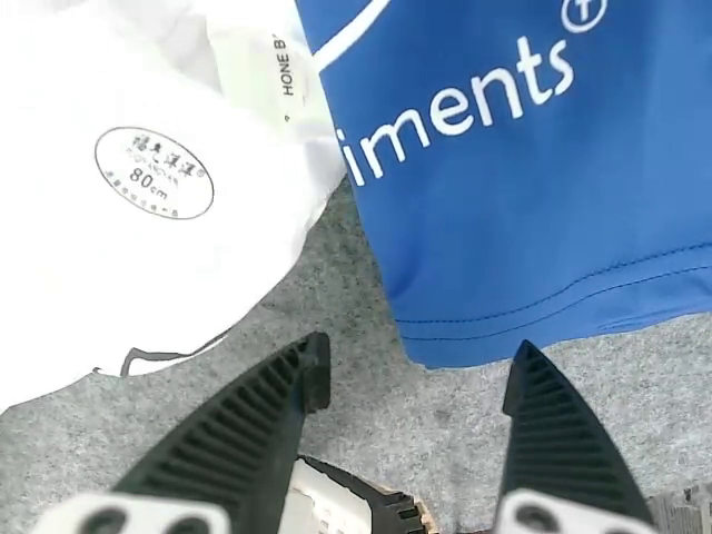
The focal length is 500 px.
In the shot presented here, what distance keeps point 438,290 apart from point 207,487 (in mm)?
106

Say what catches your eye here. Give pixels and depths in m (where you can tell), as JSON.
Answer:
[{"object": "blue shirt", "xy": [534, 167], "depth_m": 0.150}, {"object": "white shirt", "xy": [135, 189]}]

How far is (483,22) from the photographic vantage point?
5.21 inches

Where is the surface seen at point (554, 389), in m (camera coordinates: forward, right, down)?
(0.107, 0.040, 0.026)

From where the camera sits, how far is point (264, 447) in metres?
0.094

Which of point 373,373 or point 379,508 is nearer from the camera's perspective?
point 373,373

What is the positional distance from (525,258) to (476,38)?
0.222ft

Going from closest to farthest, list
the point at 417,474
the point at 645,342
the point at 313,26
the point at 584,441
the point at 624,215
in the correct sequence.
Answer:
the point at 584,441, the point at 313,26, the point at 624,215, the point at 645,342, the point at 417,474

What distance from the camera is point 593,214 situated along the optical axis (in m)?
0.156

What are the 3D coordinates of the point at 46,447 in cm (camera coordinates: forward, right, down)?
(27.0, -17.2, 9.7)

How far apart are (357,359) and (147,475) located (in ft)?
0.538

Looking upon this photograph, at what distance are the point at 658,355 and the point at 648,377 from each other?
0.013 m

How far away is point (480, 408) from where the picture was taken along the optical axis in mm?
254

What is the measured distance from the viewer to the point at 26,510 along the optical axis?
29.0 cm

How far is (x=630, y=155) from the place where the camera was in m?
0.149

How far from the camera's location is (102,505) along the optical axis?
7.2 cm

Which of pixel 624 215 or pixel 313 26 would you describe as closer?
pixel 313 26

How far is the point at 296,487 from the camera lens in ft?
0.860
